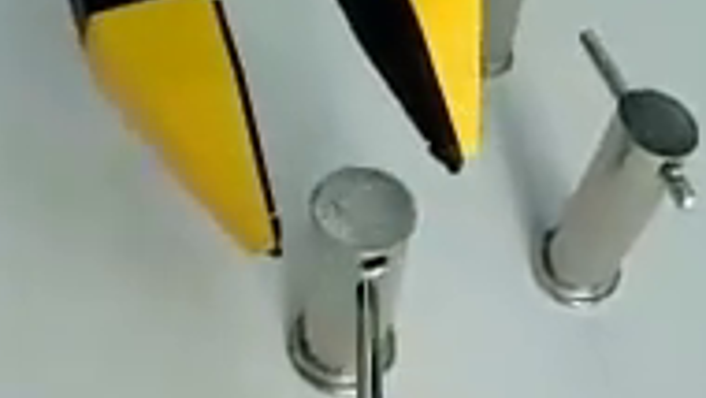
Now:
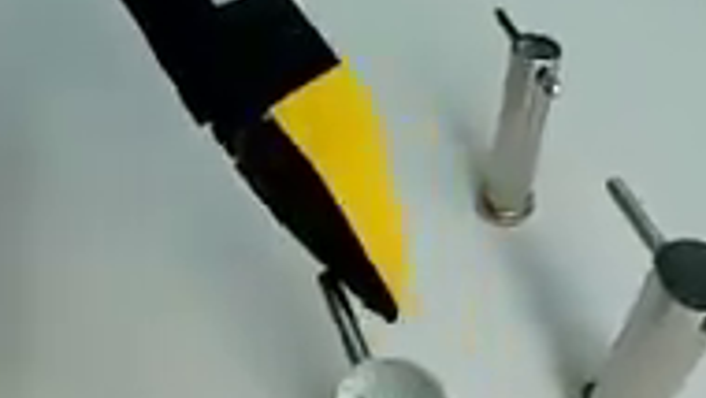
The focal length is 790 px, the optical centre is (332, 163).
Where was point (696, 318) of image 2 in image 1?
[655, 162]
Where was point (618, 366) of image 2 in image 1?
[580, 208]
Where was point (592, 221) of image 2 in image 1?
[563, 70]
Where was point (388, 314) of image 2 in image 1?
moved
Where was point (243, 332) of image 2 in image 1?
hidden
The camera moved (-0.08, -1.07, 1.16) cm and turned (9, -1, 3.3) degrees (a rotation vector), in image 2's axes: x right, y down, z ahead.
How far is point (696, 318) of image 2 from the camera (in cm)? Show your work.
Match in image 1: (655, 162)
Lens distortion: too large to triangulate
Depth by eye ~ 14.4 cm
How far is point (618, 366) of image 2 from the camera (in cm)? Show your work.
Match in image 1: (580, 208)
Lens distortion: too large to triangulate
Depth by eye ~ 17.0 cm
